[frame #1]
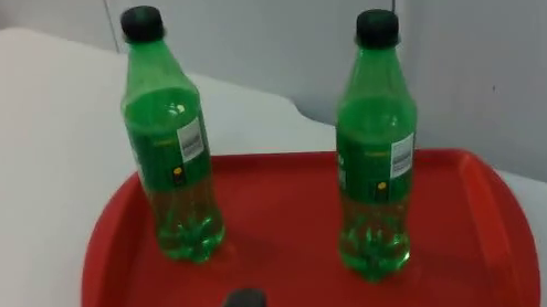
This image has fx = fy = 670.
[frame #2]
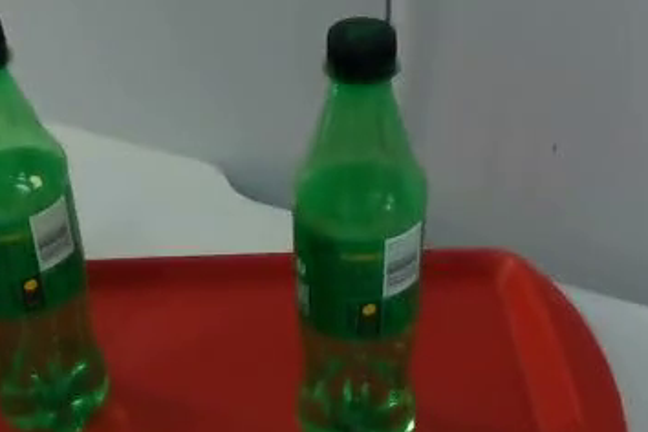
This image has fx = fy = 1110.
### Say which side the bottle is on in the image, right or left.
Left

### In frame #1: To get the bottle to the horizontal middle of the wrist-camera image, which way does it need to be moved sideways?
Right

